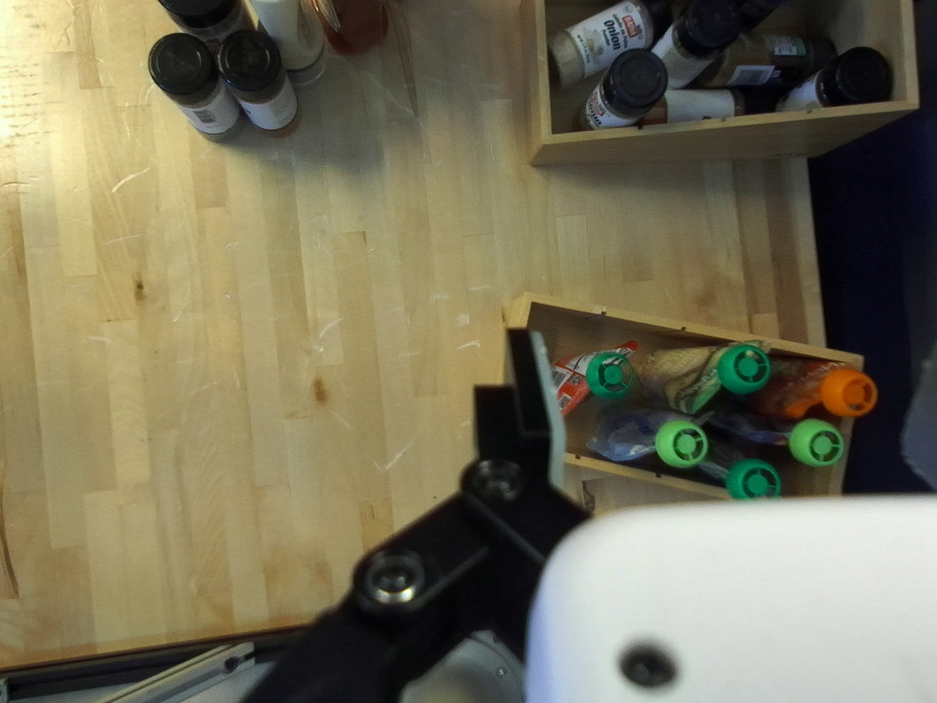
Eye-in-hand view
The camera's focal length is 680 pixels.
Would the bottle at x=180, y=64 be too wide to fit between fingers spread 2.4 inches apart?
1) Yes 2) No
=> 2)
right or left: where does the wooden box at x=809, y=127 have to go to get to the spice jar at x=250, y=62?
1) left 2) right
=> 1)
Taking the bottle as the reference point, is the wooden box at x=809, y=127 to the right or to the left in the picture?
1) left 2) right
=> 2)
